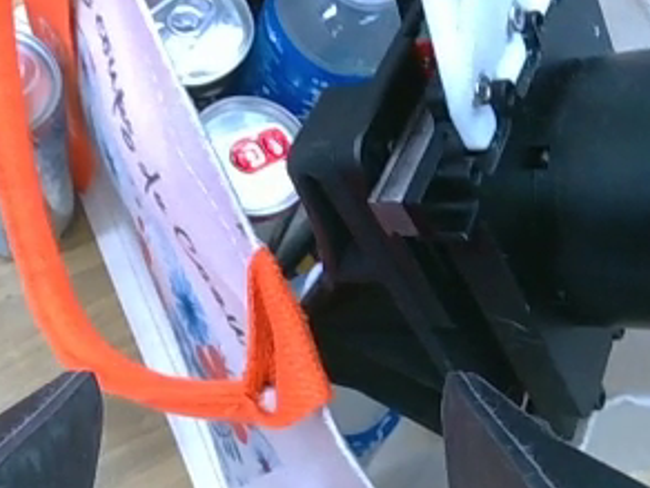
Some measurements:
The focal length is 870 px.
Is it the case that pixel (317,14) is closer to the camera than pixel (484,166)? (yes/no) No.
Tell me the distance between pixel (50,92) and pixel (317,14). Between pixel (50,92) and pixel (317,14), the distance is 10.7 cm.
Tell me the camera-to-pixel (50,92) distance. The depth of pixel (50,92) is 33.7 cm.
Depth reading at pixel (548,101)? The camera sees pixel (548,101) at a depth of 17.0 cm.
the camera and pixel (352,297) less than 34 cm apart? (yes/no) Yes.
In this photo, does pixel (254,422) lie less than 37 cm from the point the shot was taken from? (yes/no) Yes.
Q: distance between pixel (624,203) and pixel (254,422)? The distance of pixel (624,203) from pixel (254,422) is about 10.5 cm.
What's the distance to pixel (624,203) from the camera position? The distance between the lens and pixel (624,203) is 15.8 cm.
